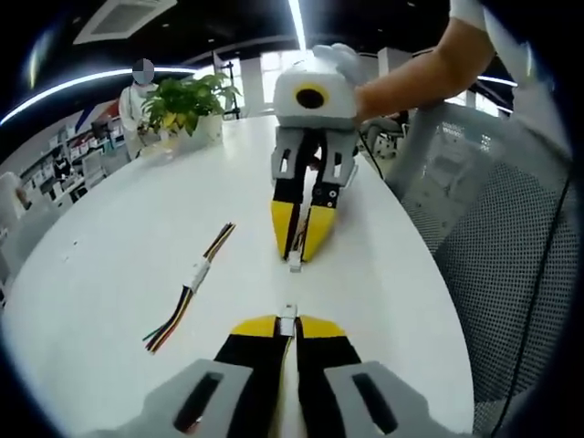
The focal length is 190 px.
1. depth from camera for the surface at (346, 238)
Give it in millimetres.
Maybe 188 mm.
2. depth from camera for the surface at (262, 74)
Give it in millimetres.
Maybe 4161 mm.
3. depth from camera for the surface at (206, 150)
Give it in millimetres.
Maybe 590 mm.
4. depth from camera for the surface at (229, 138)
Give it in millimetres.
Maybe 719 mm.
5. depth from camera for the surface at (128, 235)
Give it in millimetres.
Maybe 216 mm.
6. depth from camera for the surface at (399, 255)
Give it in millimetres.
Maybe 163 mm.
